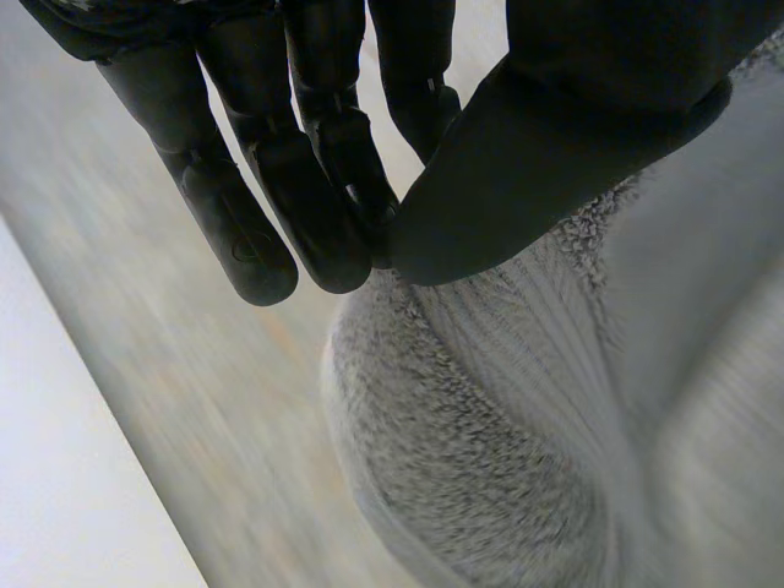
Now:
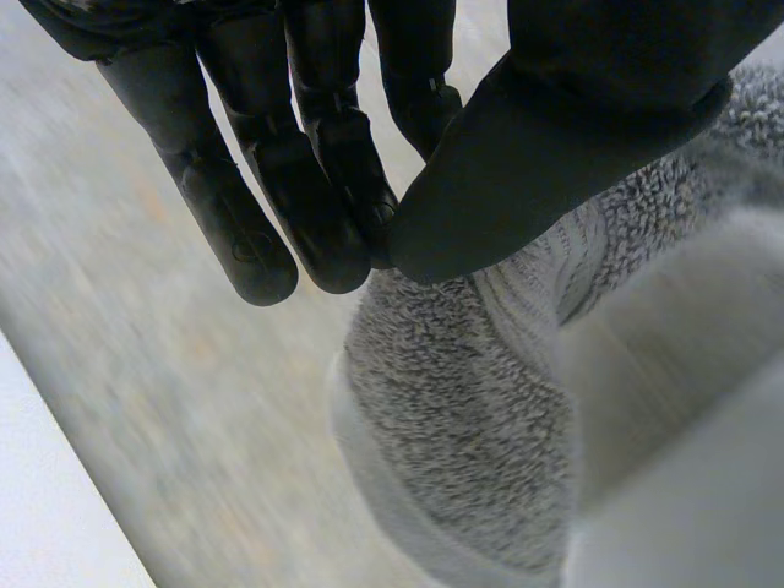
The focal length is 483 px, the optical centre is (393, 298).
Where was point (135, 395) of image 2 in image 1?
[274, 539]
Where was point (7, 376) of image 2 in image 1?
[152, 522]
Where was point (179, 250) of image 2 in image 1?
[308, 382]
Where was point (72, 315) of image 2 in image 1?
[210, 455]
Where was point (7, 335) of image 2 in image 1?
[151, 478]
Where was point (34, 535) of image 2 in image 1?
out of view
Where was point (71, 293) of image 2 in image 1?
[208, 432]
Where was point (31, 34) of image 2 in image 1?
[166, 189]
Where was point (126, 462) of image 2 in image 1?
out of view
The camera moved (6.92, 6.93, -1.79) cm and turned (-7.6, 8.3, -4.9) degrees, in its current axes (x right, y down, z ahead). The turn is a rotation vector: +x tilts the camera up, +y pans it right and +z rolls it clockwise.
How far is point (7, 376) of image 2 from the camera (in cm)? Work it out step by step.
In image 1: (152, 522)
Lens distortion: small
Corrected for the turn = (152, 522) rotated by (7.6, -8.3, 4.9) degrees = (56, 440)
Shift in y = 440 - 376 = 64 px
Pixels from centre = 440 - 298 = 142 px
Depth = (focal length * move down - pixels from centre * move ahead) / shift = (483 * 6.93 - 142 * (-1.79)) / 64 = (3347.19 - (-254.18)) / 64 = 3601.37 / 64 = 56.3 cm
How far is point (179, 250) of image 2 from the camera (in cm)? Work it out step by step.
In image 1: (308, 382)
Lens distortion: small
Corrected for the turn = (308, 382) rotated by (7.6, -8.3, 4.9) degrees = (231, 308)
Shift in y = 308 - 250 = 58 px
Pixels from centre = 308 - 298 = 10 px
Depth = (focal length * move down - pixels from centre * move ahead) / shift = (483 * 6.93 - 10 * (-1.79)) / 58 = (3347.19 - (-17.9)) / 58 = 3365.09 / 58 = 58.0 cm
